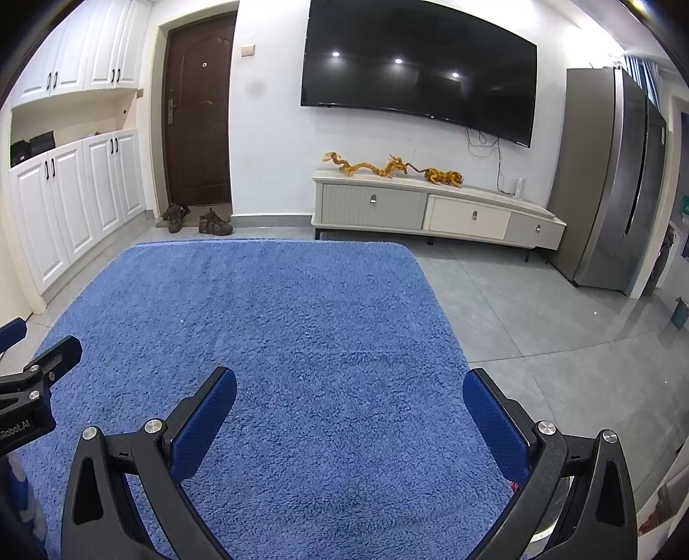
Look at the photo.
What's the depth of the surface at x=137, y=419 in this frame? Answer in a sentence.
The surface at x=137, y=419 is at a depth of 6 inches.
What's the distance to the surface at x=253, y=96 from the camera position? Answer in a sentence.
The surface at x=253, y=96 has a depth from the camera of 48 inches.
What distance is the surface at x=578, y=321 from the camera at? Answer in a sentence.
In camera coordinates, the surface at x=578, y=321 has a depth of 43 inches.
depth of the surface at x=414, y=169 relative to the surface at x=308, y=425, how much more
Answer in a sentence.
Seen from the camera, the surface at x=414, y=169 lies further off than the surface at x=308, y=425 by about 49 inches.
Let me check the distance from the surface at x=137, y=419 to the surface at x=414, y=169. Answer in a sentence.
The segment joining the surface at x=137, y=419 and the surface at x=414, y=169 has a length of 64 inches.
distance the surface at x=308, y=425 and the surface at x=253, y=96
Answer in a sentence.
The real-world distance between the surface at x=308, y=425 and the surface at x=253, y=96 is approximately 70 inches.
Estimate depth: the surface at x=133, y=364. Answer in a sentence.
From the look of it, the surface at x=133, y=364 is 8 inches from the camera.
